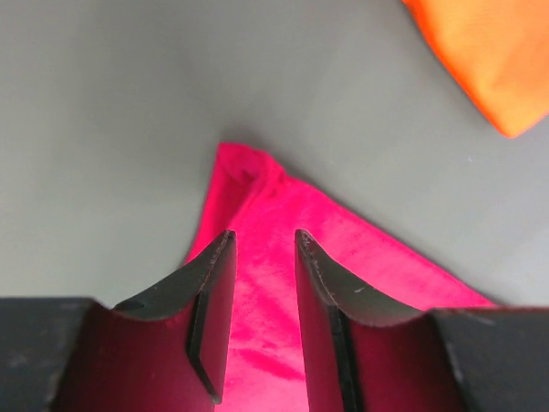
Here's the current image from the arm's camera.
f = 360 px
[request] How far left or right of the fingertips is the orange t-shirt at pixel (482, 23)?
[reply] right by 88 millimetres
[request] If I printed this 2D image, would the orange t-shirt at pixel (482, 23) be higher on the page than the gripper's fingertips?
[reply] yes
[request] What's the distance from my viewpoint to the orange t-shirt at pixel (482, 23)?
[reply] 143 millimetres
